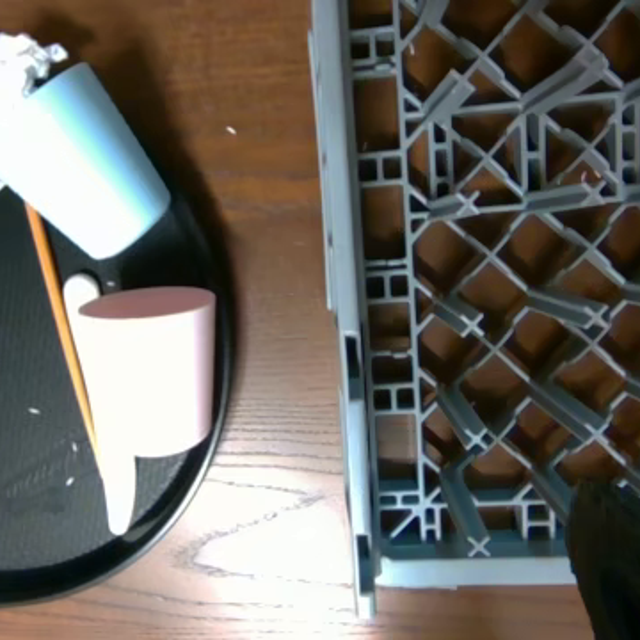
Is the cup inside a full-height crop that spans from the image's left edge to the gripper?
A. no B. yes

B

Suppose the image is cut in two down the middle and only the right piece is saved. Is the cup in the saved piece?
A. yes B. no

B

